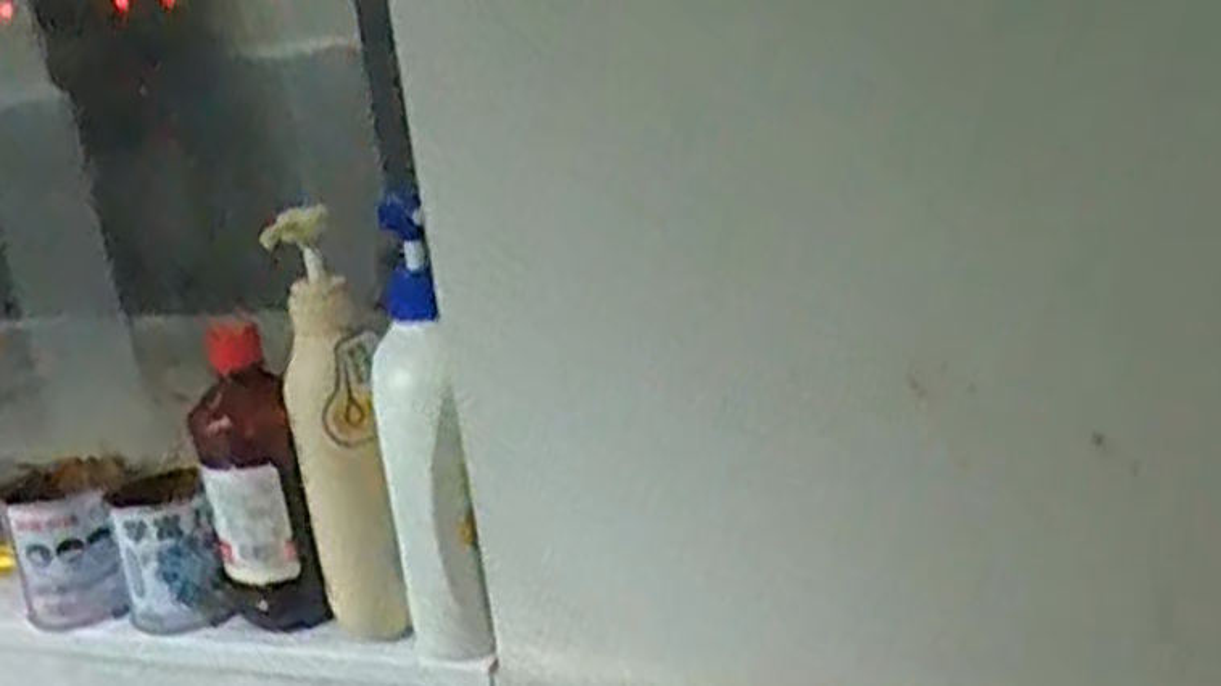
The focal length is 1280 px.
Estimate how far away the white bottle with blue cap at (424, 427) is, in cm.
67.1
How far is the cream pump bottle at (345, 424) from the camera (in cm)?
68.9
